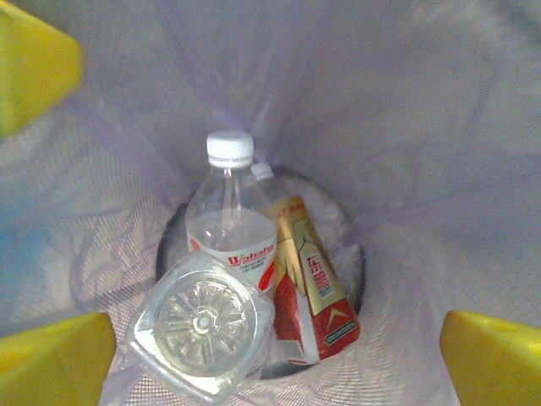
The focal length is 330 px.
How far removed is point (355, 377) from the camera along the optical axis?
0.853ft

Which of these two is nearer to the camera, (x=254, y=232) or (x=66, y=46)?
(x=66, y=46)

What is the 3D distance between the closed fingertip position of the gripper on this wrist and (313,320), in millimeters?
192

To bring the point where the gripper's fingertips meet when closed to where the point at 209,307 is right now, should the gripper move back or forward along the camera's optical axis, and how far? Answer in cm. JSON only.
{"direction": "forward", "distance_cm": 6.8}

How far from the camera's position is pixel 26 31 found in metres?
0.087

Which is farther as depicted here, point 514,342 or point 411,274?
point 411,274

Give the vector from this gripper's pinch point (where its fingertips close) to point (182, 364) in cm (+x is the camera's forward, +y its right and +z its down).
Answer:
(5.3, -4.1, 3.6)

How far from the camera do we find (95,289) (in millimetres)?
233

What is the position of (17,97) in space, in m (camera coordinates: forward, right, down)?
(0.092, -0.071, -0.030)

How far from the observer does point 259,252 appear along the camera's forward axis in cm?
23.9

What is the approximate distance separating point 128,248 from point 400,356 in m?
0.224

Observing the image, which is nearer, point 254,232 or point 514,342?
point 514,342

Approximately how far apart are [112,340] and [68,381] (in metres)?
0.019

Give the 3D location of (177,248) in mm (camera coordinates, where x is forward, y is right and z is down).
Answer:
(351, -100, 44)

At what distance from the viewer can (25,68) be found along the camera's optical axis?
9.1 centimetres

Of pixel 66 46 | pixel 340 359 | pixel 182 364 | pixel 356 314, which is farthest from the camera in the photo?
pixel 356 314

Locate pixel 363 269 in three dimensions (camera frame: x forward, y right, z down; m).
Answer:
(0.336, 0.094, 0.064)

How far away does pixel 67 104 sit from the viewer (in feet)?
0.487

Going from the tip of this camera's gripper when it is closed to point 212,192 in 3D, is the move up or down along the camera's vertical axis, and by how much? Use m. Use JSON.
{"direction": "up", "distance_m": 0.044}

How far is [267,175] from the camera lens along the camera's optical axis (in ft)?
1.043

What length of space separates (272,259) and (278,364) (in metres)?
0.154

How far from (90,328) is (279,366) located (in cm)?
29.9

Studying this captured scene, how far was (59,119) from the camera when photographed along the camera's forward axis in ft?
0.505

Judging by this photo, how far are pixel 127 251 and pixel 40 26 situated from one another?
0.686 feet

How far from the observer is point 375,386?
0.765 feet

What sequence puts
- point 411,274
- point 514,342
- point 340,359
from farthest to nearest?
point 340,359 → point 411,274 → point 514,342
